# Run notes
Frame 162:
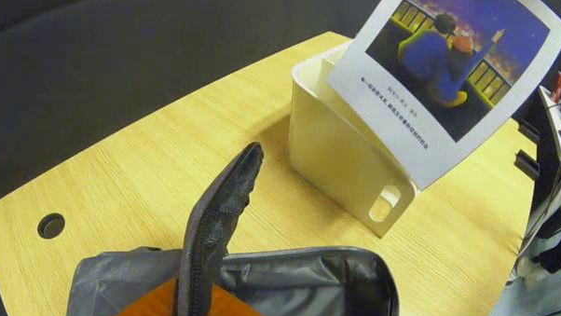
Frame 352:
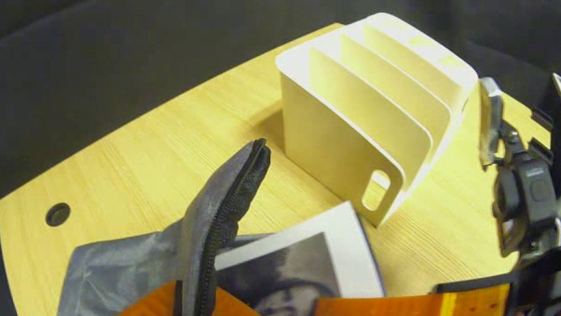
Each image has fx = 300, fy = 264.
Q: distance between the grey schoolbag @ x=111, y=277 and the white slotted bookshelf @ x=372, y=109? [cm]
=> 44.8 cm
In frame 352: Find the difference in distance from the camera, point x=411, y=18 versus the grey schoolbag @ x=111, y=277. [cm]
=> 98.3 cm
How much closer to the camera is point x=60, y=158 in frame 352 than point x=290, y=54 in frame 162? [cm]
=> 32.4 cm
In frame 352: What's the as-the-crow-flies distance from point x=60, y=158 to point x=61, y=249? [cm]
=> 24.0 cm
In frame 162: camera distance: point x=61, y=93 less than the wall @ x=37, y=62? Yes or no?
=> no
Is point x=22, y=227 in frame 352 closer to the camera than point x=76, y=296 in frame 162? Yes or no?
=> no
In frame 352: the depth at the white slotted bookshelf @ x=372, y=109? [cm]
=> 41.9 cm
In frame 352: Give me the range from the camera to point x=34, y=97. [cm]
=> 37.2 cm
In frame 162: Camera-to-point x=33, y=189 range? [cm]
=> 41.8 cm
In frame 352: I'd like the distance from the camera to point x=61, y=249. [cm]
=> 36.8 cm
